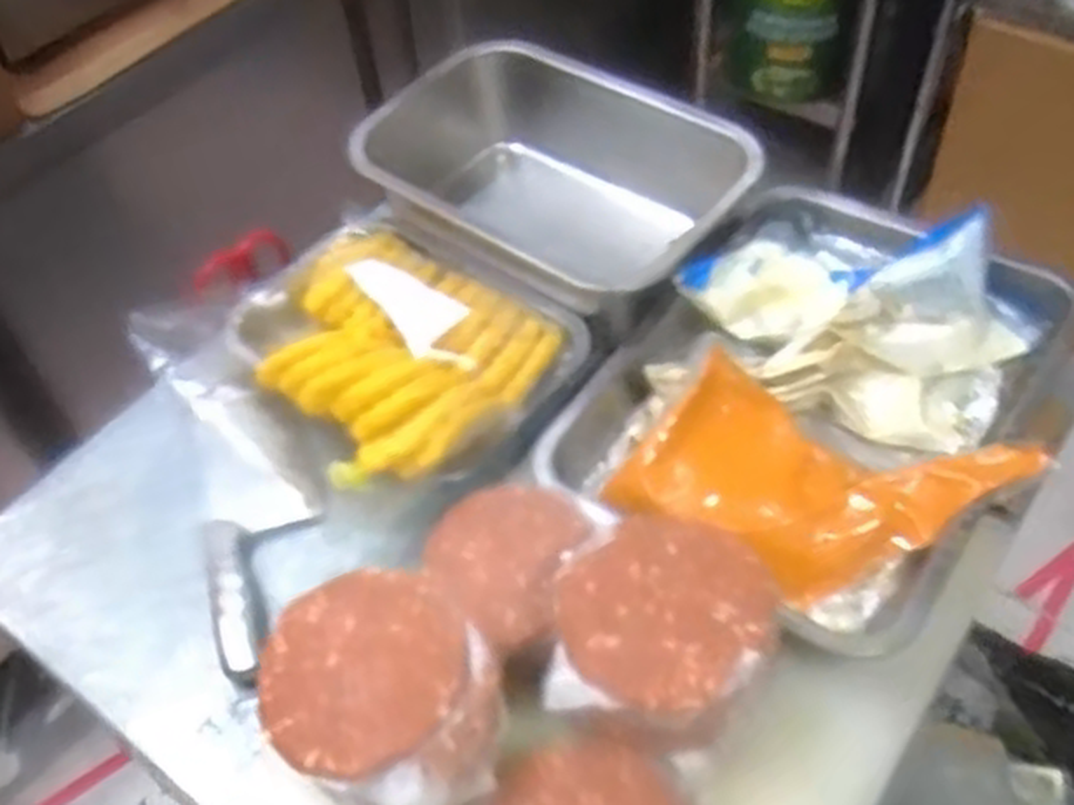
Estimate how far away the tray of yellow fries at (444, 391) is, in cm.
76.9
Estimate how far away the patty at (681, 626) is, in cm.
52.0
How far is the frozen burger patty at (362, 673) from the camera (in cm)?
51.8
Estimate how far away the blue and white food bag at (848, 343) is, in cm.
72.1
